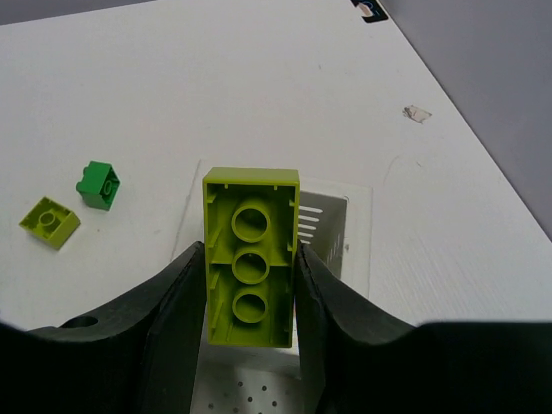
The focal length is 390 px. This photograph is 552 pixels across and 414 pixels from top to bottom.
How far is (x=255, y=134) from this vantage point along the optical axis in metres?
0.41

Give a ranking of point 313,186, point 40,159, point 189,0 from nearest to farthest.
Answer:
1. point 313,186
2. point 40,159
3. point 189,0

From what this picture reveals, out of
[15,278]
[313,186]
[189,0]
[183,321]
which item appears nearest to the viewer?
[183,321]

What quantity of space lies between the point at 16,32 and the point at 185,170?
288 mm

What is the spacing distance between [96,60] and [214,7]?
0.17 meters

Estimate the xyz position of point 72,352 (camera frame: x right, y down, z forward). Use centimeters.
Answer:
(-2.4, 1.7, 4.5)

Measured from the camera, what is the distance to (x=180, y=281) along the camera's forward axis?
10.4 centimetres

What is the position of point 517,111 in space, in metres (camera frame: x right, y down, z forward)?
(0.233, -0.092, 0.380)

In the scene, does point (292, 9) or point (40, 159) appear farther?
point (292, 9)

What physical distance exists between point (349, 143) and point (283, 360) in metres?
0.25

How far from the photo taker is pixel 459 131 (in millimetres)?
437

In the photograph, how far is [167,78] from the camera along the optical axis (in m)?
0.44

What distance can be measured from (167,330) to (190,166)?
0.31m

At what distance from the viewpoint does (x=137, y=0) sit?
1.750 ft

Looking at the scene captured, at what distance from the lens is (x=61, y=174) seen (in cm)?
37.1

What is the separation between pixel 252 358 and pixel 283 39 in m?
0.39

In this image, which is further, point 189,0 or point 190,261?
point 189,0

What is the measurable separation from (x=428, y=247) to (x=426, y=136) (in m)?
0.13

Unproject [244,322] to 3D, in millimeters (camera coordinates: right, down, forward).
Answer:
(-12, 44, 149)

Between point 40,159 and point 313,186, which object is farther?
point 40,159

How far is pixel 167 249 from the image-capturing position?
1.132 feet

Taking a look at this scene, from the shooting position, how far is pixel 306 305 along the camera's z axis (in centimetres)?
10.1

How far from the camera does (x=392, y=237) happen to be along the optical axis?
369 mm
